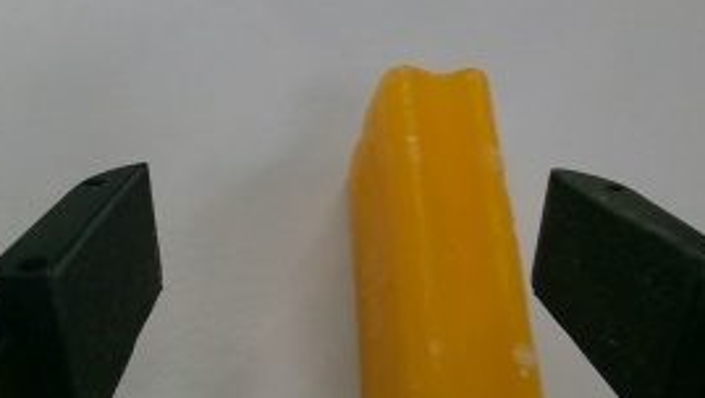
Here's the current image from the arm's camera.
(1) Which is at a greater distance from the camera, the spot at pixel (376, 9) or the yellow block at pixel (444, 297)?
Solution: the spot at pixel (376, 9)
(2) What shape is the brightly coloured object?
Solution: A long block with a shallow groove along it
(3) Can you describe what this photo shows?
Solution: A yellow-orange object with a few pale marks lies on a plain, whitish surface. Dark gripper fingers reach in from the left and right edges, with the object between them.
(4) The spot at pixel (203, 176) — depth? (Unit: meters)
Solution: 0.202 m
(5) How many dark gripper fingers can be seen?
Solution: Two
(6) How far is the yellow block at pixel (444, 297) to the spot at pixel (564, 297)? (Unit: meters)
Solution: 0.036 m
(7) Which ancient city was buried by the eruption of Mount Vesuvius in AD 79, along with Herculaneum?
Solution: The Roman city of Pompeii was buried by that eruption.
